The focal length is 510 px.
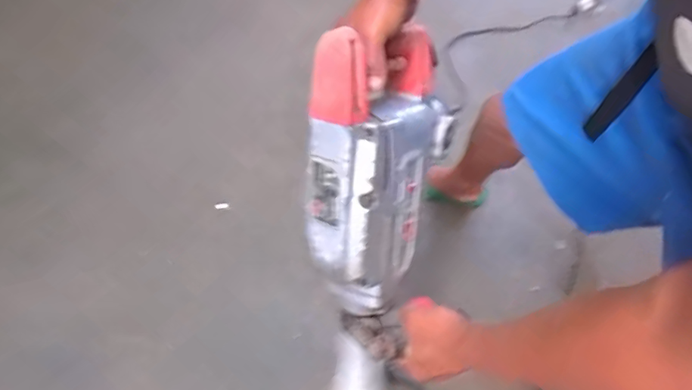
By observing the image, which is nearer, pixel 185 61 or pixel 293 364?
pixel 293 364

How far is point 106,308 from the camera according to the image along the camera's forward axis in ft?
3.359

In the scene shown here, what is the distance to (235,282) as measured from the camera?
102.0cm

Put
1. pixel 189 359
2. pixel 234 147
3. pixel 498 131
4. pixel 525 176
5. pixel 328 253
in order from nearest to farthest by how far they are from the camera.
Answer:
pixel 328 253
pixel 189 359
pixel 498 131
pixel 525 176
pixel 234 147

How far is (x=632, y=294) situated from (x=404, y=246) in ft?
1.171

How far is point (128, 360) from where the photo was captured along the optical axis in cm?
92.6

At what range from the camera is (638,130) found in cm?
54.0

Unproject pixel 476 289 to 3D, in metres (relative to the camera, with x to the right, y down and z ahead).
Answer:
(0.290, 0.211, 1.126)

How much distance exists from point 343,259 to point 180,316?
507 mm

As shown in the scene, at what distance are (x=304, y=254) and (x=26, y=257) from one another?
27.78 inches

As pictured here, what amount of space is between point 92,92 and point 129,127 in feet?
0.607

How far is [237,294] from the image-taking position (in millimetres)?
1009

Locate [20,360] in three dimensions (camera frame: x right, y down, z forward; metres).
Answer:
(-0.603, 0.306, 0.925)

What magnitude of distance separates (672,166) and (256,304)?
0.745 meters

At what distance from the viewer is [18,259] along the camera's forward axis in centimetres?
119.7

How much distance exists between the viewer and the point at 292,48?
199.1 cm

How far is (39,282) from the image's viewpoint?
50.57 inches

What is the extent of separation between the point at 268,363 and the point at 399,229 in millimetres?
467

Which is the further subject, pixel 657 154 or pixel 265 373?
pixel 265 373

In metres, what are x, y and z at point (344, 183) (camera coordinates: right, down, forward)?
(-0.002, -0.013, 0.573)

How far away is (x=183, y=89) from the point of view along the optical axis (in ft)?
5.278

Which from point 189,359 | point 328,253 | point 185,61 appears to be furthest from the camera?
point 185,61

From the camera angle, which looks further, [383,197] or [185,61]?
[185,61]
